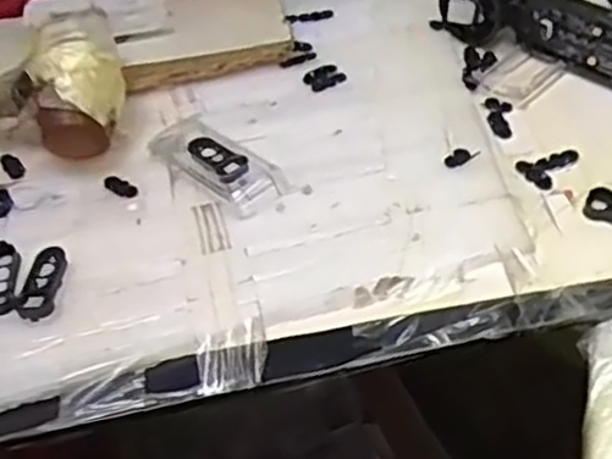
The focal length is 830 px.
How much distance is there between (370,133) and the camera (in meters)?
0.590

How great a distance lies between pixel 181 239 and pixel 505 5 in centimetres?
32.4

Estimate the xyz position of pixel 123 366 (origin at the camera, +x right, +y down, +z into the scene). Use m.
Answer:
(-0.100, 0.076, 0.457)

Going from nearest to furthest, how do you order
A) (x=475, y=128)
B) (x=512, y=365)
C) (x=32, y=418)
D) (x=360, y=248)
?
(x=32, y=418) < (x=360, y=248) < (x=475, y=128) < (x=512, y=365)

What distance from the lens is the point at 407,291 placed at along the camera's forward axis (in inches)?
18.99

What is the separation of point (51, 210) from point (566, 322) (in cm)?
33.9

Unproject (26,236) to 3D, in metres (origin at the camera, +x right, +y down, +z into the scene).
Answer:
(-0.185, 0.004, 0.547)

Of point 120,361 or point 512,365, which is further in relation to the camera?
point 512,365

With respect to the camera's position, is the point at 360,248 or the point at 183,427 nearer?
the point at 360,248

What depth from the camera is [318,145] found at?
0.584 metres

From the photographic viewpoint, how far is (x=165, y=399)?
1.468ft

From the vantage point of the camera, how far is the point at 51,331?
0.481 m

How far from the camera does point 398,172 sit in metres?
0.556

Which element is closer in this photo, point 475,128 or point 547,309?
point 547,309

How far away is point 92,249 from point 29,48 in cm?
18.1

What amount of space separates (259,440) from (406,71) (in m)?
0.688

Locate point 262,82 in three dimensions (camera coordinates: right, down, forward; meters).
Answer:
(-0.035, -0.117, 0.654)

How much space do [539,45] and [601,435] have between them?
1.155 feet

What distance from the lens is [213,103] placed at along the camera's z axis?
631 mm

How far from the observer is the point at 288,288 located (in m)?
0.488

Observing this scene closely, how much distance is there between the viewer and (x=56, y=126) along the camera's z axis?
22.35 inches

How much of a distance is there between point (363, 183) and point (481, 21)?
20.3cm

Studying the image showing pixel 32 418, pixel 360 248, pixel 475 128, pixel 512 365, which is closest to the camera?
pixel 32 418
